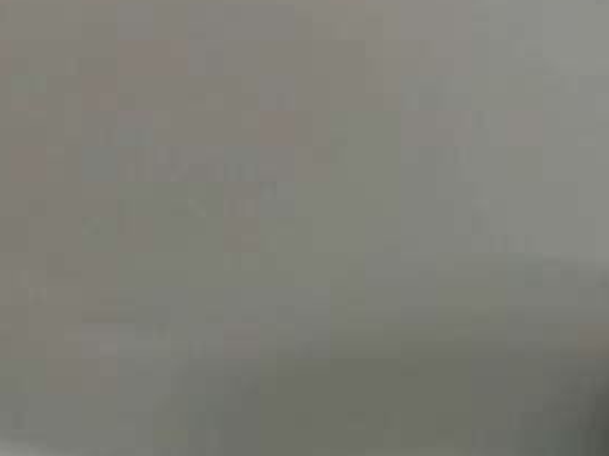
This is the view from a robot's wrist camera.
Prompt: Distance of the point at x=552, y=198 from the lens in m?
Response: 0.093 m

Prompt: distance from camera to the point at x=180, y=29 in m?
Response: 0.084 m

Prompt: Distance of the point at x=222, y=246 from camera < 0.22 m?
Response: Yes

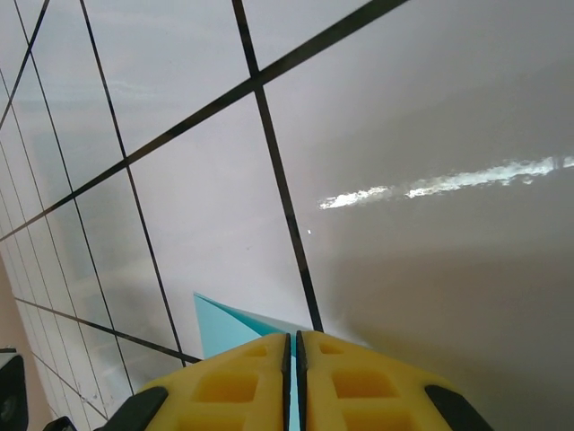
Prompt: Distance of the point at x=409, y=43 from the lens in m?
Response: 0.069 m

Prompt: distance from camera to the point at x=165, y=153 in m?
Response: 0.143 m

Prompt: Distance of the point at x=184, y=321 from camera < 0.2 m?
Response: Yes

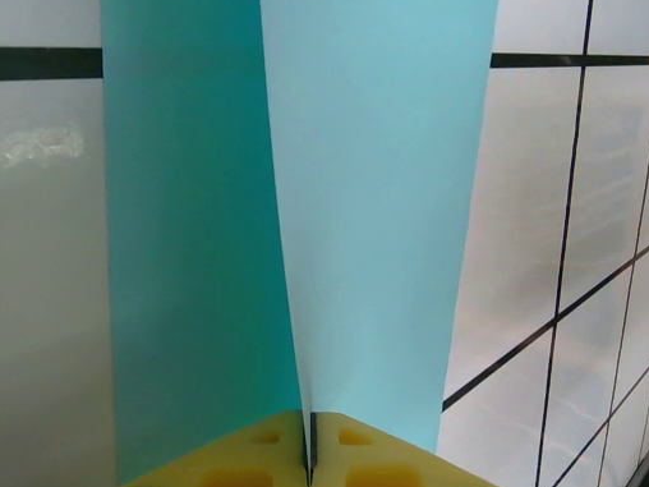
Prompt: Distance of the point at x=455, y=182 from the lens in m?
Response: 0.132 m

Prompt: distance from camera to the point at x=516, y=143 in m?
Response: 0.158 m

Prompt: Distance of the point at x=270, y=350 from camera < 0.14 m?
Response: Yes

